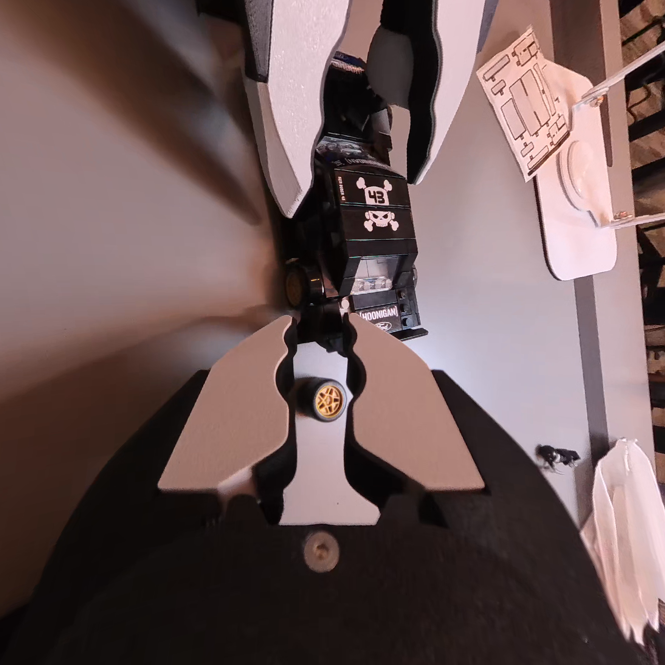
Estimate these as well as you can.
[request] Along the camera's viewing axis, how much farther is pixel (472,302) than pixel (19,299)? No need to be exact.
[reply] 0.14 meters
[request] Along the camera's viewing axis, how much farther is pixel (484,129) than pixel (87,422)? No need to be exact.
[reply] 0.15 meters
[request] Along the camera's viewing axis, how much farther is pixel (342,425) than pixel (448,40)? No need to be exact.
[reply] 0.06 meters
